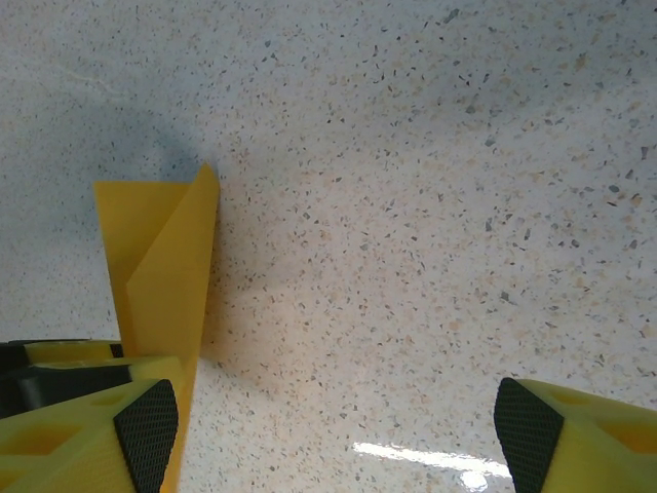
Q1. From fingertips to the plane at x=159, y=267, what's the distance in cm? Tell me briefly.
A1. Estimated at 15.6 centimeters.

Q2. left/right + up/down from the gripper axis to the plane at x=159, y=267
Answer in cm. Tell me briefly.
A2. Go 9.3 centimeters left and 3.1 centimeters down.

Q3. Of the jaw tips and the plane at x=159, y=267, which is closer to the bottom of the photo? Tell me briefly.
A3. The jaw tips are nearer the bottom of the photo than the plane at x=159, y=267.

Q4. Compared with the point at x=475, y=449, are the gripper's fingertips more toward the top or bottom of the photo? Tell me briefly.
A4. The gripper's fingertips are nearer the top of the photo than the point at x=475, y=449.

